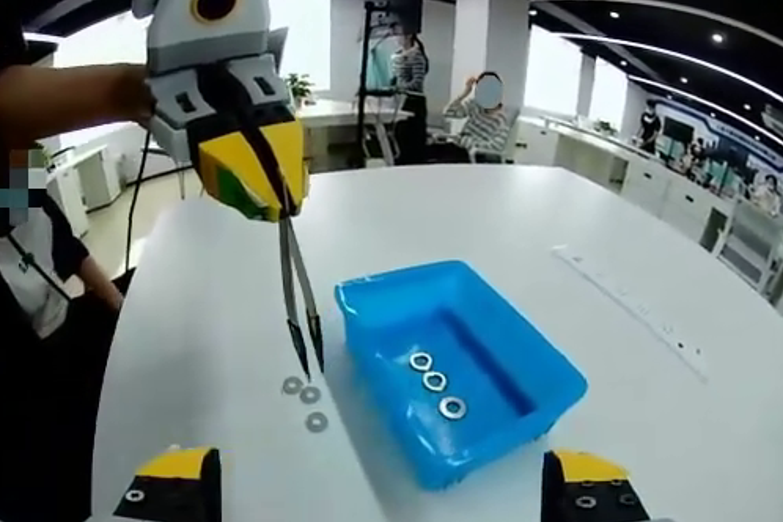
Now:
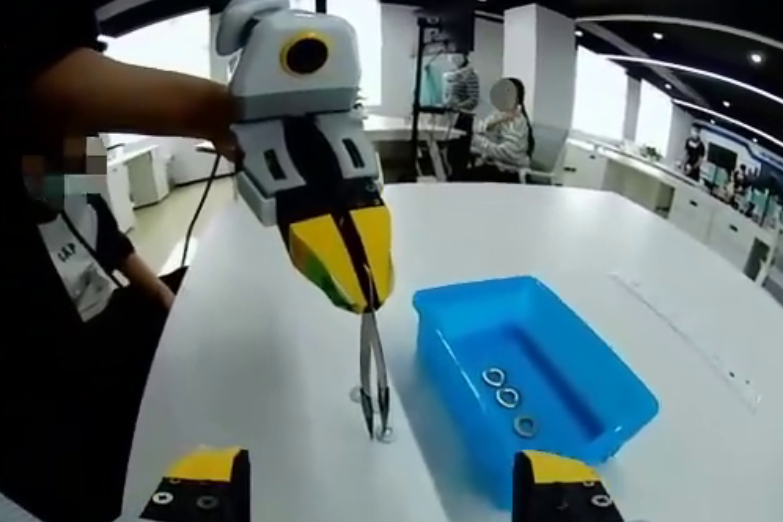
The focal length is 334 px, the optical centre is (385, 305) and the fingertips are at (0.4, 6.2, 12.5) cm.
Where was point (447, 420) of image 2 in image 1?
[374, 406]
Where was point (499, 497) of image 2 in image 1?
[425, 479]
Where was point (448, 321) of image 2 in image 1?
[374, 310]
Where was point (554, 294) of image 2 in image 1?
[481, 278]
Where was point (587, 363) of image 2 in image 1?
[514, 344]
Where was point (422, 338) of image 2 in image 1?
[349, 329]
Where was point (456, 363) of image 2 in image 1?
[383, 351]
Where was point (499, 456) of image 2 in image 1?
[425, 439]
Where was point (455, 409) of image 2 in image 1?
[382, 395]
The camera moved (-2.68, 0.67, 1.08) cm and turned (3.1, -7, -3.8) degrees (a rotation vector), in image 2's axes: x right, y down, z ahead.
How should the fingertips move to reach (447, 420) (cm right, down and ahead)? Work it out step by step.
Match in image 1: (374, 406)
Lens distortion: too large to triangulate
Depth by eye ≈ 22.0 cm
Right of the camera ≈ 4.3 cm
Down from the camera ≈ 8.0 cm
Offset = (right, down, depth) - fingertips = (4.3, 8.0, 22.0) - (0.4, 6.2, 12.5) = (3.9, 1.8, 9.5) cm
Between the fingers? no
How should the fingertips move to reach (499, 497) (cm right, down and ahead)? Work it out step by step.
Match in image 1: (425, 479)
Lens distortion: too large to triangulate
Depth by eye ≈ 16.0 cm
Right of the camera ≈ 6.5 cm
Down from the camera ≈ 11.0 cm
Offset = (right, down, depth) - fingertips = (6.5, 11.0, 16.0) - (0.4, 6.2, 12.5) = (6.1, 4.8, 3.5) cm
Between the fingers? no
